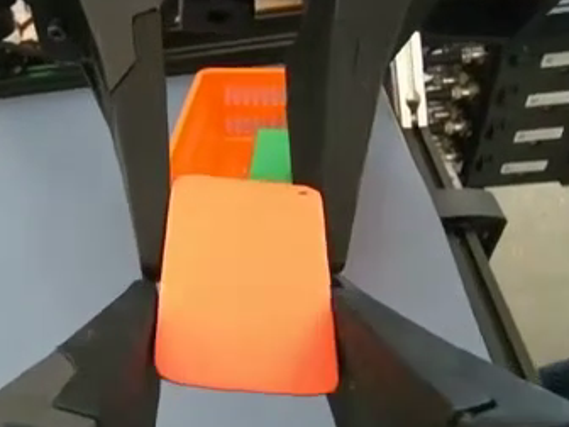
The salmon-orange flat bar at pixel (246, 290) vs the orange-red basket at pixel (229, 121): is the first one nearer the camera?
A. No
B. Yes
B. Yes
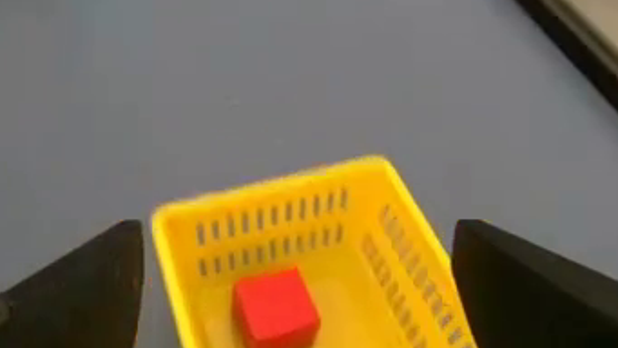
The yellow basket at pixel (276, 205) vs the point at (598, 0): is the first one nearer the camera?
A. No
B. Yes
B. Yes
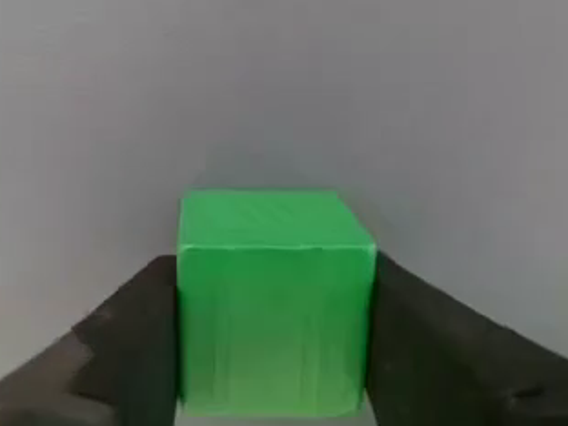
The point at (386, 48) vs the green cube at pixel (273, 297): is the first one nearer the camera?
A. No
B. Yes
A. No
